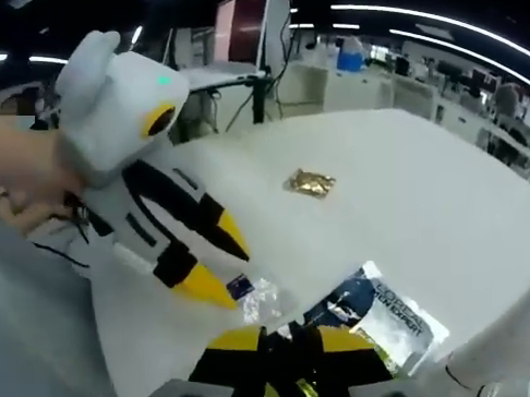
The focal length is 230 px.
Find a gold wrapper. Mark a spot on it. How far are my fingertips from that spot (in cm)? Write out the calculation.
Where the fingertips would meet: pixel (310, 320), depth ≈ 12.8 cm
Gold wrapper: pixel (309, 183), depth ≈ 34.5 cm
Ahead = object depth − fingertip depth = 34.5 − 12.8 = 21.7 cm
Right of the fingertips ≈ 1.5 cm
Down from the fingertips ≈ -11.9 cm
Straight-line distance = √(ahead² + right² + down²) = √(21.7² + 1.5² + (-11.9)²) = 24.8 cm
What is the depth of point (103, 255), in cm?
21.8
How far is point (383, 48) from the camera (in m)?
3.336
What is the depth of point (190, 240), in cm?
24.9
